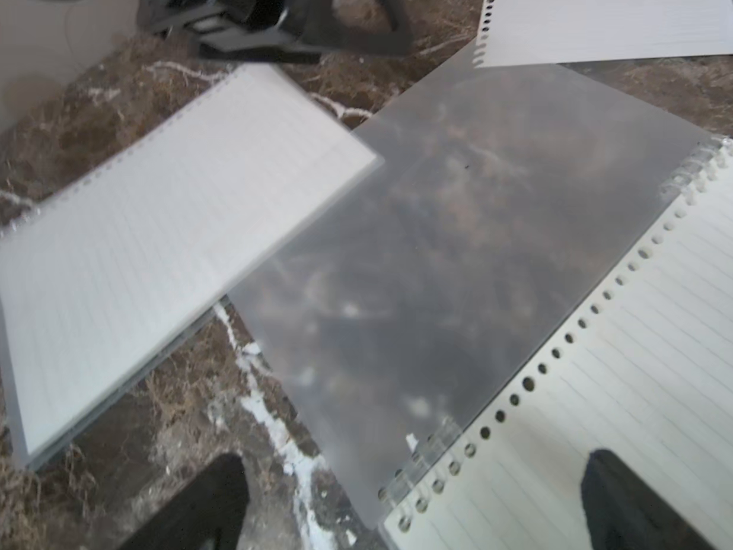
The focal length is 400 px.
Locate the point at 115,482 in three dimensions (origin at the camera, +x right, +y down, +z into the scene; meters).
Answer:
(-0.127, 0.098, 0.229)

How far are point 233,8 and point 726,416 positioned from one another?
0.24 meters

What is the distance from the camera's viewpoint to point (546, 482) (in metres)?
0.16

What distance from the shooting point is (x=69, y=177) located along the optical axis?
37.1cm

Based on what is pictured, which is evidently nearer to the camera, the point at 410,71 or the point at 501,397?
the point at 501,397

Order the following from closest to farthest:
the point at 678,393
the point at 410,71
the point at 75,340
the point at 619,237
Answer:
the point at 678,393 → the point at 619,237 → the point at 75,340 → the point at 410,71

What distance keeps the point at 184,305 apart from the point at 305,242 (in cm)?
8.0

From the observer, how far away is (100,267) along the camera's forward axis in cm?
29.9

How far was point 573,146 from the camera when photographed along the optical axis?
0.23 metres

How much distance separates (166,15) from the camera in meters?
0.17

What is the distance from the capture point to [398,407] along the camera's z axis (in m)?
0.20

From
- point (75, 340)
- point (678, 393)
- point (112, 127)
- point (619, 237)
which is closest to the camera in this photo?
point (678, 393)

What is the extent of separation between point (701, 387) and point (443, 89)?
0.23 meters

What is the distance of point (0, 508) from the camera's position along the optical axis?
0.799ft

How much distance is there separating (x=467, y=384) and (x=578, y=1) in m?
0.29

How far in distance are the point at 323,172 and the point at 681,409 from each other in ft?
0.76

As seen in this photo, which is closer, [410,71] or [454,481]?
[454,481]

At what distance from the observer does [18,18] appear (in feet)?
1.48

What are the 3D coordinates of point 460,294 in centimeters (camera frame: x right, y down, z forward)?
(5.2, 0.9, 21.0)

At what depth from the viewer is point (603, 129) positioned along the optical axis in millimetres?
227

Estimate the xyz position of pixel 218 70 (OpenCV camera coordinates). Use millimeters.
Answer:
(-136, -179, 378)

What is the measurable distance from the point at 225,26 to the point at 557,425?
20.7 centimetres

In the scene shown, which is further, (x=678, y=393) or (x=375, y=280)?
(x=375, y=280)
